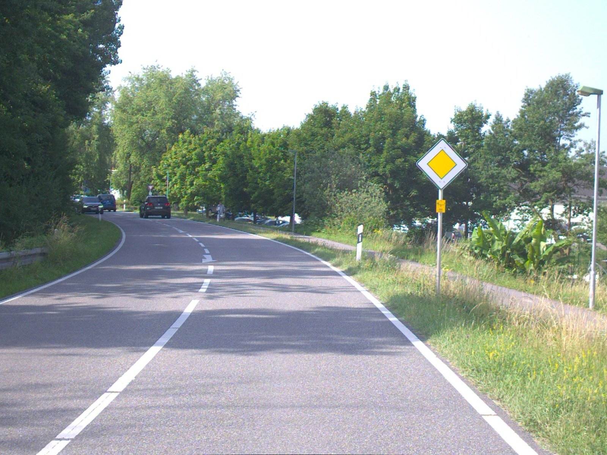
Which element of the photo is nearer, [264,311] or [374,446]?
[374,446]

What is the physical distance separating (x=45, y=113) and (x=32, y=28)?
10.1 metres

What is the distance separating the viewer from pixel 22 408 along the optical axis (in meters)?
10.3

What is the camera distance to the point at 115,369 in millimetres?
12744

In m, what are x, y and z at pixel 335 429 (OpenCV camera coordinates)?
(0.23, 1.45, 9.43)

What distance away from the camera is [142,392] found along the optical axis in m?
11.2

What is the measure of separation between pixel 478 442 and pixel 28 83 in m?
37.4

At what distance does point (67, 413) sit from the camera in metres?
10.0

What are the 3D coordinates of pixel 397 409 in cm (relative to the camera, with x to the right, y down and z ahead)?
(75, 145, 1044)

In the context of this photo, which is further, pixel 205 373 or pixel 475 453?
pixel 205 373

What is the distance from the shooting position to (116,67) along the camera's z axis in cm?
6937

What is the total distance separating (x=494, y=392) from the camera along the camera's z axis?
1115 centimetres

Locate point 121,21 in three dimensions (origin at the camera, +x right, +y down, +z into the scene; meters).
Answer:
(-10.10, -11.38, 72.09)

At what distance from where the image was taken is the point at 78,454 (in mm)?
8408

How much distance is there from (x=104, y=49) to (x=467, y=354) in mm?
61095

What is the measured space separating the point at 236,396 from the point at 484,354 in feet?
11.9

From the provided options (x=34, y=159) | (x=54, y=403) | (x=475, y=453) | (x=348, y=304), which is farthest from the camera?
(x=34, y=159)

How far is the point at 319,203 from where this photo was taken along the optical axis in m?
75.2

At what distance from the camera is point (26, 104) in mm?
48244

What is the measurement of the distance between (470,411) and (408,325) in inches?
301

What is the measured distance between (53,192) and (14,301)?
2127 cm

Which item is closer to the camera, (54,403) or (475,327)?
(54,403)

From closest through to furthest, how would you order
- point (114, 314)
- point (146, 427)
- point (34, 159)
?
point (146, 427) < point (114, 314) < point (34, 159)
